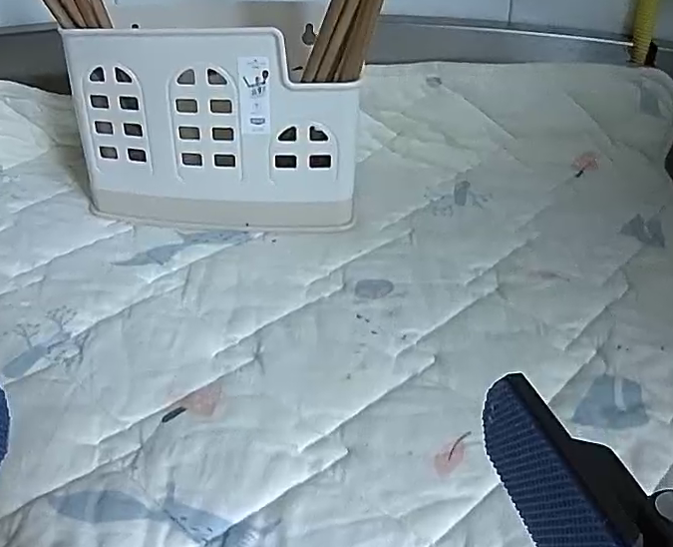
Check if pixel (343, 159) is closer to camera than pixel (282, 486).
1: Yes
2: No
2
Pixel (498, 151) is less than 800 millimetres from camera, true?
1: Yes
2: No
1
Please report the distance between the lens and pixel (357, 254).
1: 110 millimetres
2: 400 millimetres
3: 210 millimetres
2
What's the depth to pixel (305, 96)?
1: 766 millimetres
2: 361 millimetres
2
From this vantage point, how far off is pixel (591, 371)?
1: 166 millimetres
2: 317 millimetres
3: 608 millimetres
2
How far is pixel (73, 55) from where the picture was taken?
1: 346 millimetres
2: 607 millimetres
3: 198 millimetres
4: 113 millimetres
1
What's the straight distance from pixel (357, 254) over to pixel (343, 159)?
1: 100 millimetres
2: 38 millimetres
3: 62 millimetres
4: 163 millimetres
3
